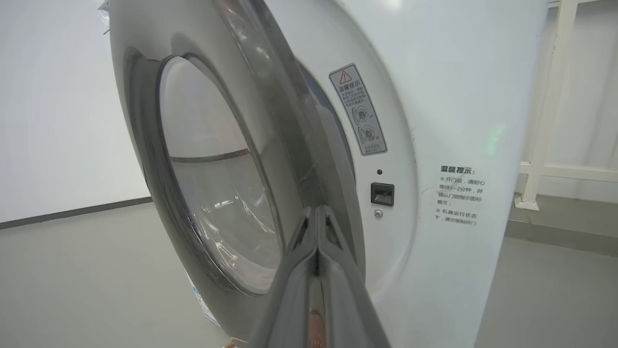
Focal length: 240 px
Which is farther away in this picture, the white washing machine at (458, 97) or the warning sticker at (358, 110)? the warning sticker
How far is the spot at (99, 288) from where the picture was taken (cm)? 96.3 cm
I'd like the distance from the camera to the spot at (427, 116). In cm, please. 19.3 cm
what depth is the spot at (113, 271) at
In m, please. 1.039 m
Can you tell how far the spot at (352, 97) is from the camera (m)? 0.220 m
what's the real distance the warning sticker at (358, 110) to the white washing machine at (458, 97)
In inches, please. 3.3 in
